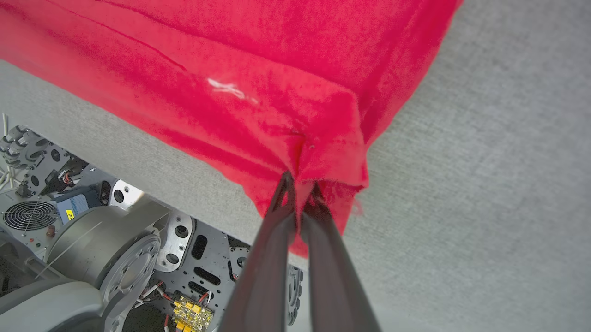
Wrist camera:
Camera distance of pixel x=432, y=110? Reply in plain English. That's 10.0 cm.
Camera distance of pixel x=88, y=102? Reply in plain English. That's 14.2 cm.
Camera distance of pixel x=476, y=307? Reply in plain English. That's 13.5 cm.
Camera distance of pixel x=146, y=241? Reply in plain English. That's 36.2 cm.
